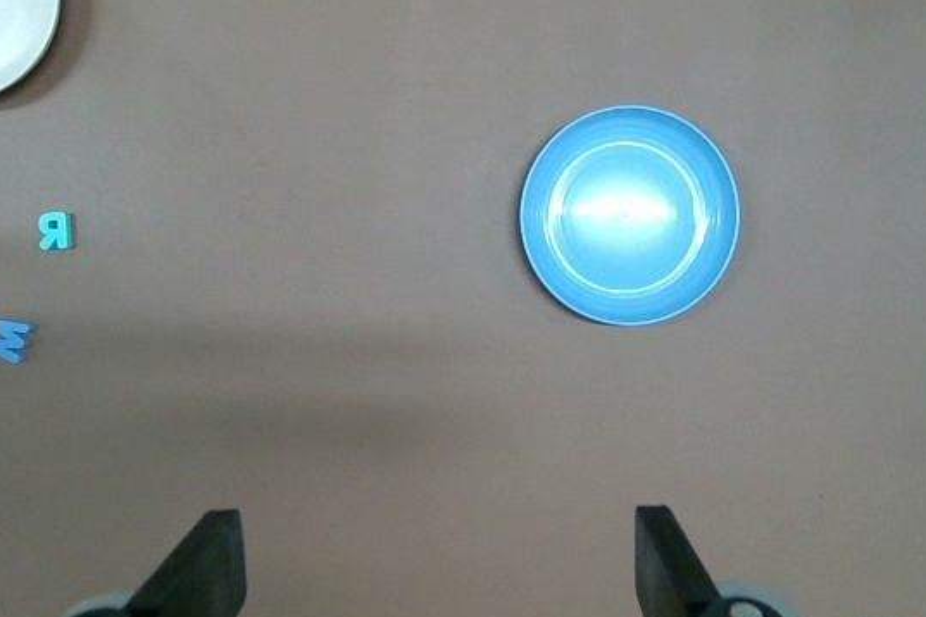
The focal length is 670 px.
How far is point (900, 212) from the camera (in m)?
0.62
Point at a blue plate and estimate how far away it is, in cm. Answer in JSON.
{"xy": [628, 205], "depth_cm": 61.4}
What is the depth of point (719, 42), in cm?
61.5
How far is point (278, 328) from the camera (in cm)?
62.1
